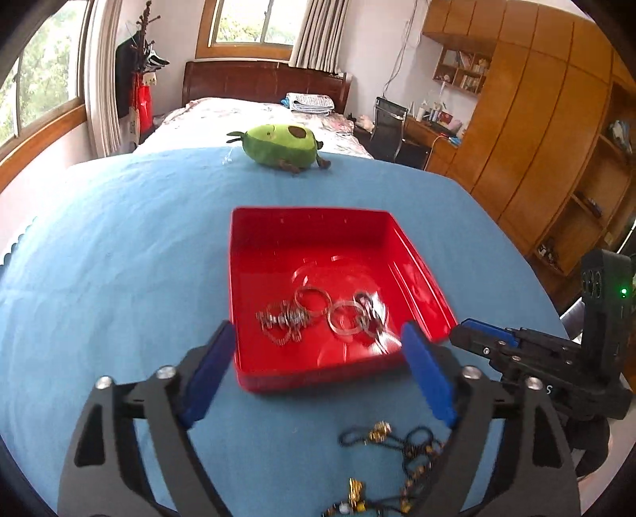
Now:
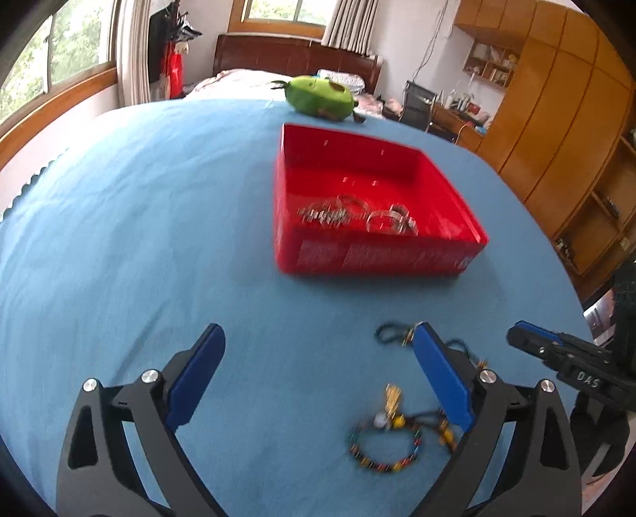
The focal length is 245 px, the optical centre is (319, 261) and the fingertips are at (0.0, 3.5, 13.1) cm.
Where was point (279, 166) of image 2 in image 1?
[231, 264]
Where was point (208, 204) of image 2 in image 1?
[169, 314]
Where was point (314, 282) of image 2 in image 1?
[276, 395]
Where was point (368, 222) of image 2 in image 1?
[330, 318]
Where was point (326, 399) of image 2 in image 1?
[295, 499]
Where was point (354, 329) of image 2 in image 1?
[317, 436]
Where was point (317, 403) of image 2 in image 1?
[289, 500]
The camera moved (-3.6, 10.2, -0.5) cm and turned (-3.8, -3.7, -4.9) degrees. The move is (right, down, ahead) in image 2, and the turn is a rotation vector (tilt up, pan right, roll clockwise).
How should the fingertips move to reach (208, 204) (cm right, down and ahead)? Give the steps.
Match in image 1: (169, 314)
Lens distortion: too large to triangulate
Depth by eye ≈ 27.5 cm
Right of the camera ≈ -13.6 cm
Down from the camera ≈ -7.1 cm
Offset = (right, down, depth) − fingertips = (-13.6, -7.1, 27.5) − (0.0, 3.5, 13.1) = (-13.6, -10.6, 14.4) cm
Between the fingers? no
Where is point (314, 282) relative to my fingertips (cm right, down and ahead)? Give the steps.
Match in image 1: (276, 395)
Lens distortion: too large to triangulate
Depth by eye ≈ 24.2 cm
Right of the camera = (x − centre x) × depth / focal length = (314 − 319) × 24.2 / 245 = -0.5 cm
Down from the camera = (y − centre y) × depth / focal length = (282 − 261) × 24.2 / 245 = 2.1 cm
Offset = (right, down, depth) − fingertips = (-0.5, 2.1, 24.2) − (0.0, 3.5, 13.1) = (-0.5, -1.4, 11.1) cm
Between the fingers? no
